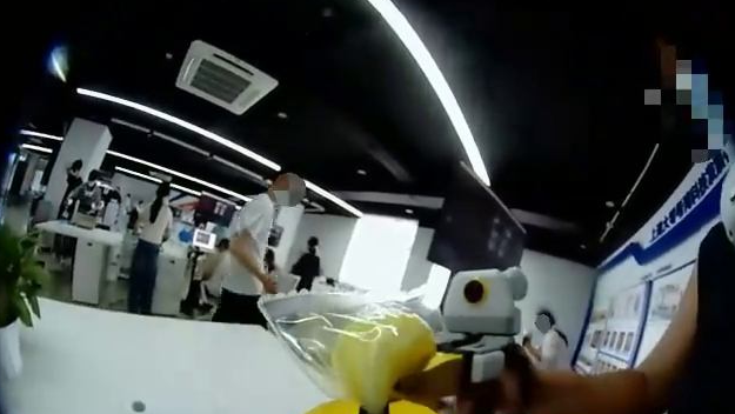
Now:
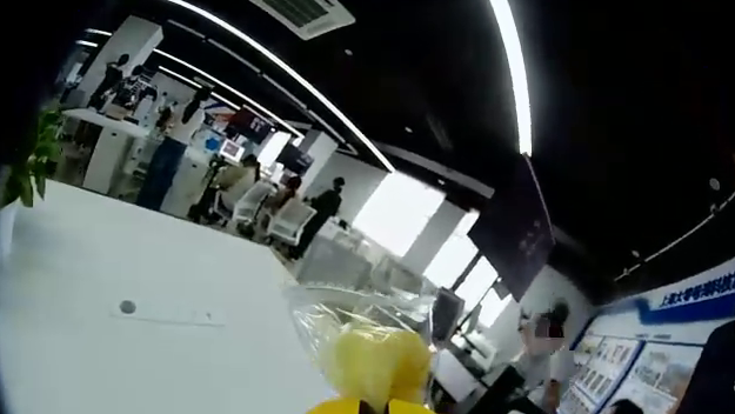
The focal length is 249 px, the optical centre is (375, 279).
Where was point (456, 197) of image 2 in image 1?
[428, 220]
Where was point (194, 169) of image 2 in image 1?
[173, 265]
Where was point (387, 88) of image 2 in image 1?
[330, 139]
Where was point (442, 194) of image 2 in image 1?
[415, 222]
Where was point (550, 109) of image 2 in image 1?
[482, 104]
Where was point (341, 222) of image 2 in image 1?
[328, 281]
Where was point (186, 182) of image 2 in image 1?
[169, 280]
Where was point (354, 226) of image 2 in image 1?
[341, 280]
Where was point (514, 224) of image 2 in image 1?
[473, 230]
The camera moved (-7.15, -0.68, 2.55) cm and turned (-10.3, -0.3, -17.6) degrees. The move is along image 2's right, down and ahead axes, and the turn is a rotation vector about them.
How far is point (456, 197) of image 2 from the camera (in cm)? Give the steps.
Match in image 1: (428, 220)
Lens distortion: too large to triangulate
Depth ≈ 451.0 cm
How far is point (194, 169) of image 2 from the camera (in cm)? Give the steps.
Match in image 1: (173, 265)
Lens distortion: too large to triangulate
Depth ≈ 206.7 cm
